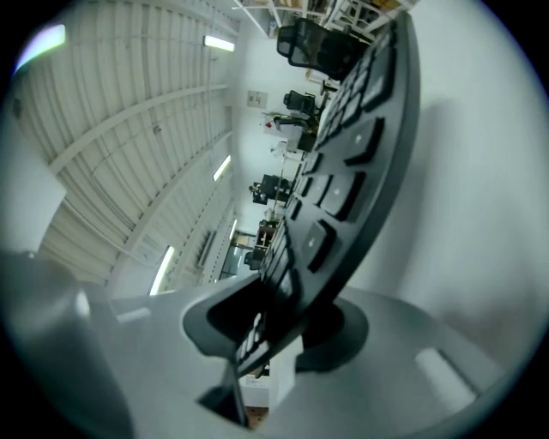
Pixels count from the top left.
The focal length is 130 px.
Query: How far back is point <196, 233> relative to point <184, 206>, as seen by the camera?
A: 1.30 metres
B: 0.59 metres
C: 2.83 metres
Result: B
Query: how far is point <184, 206> from point <196, 233> in real life
A: 0.96 metres
B: 0.23 metres
C: 0.59 metres
D: 0.37 metres
Result: A
Query: Depth ordering question: point <237, 246> in front of point <184, 238> relative to the camera?
A: No
B: Yes
Result: A
Query: am i right that point <258, 137> is further from camera than point <192, 155>
A: Yes
B: No
Result: A
Query: From the camera, how far is point <231, 244>?
A: 3.28 metres
B: 5.05 metres
Result: B
Query: If you measured straight from point <237, 246> to point <184, 238> with a ruler, what would you get?
A: 1.50 metres
B: 2.32 metres
Result: B
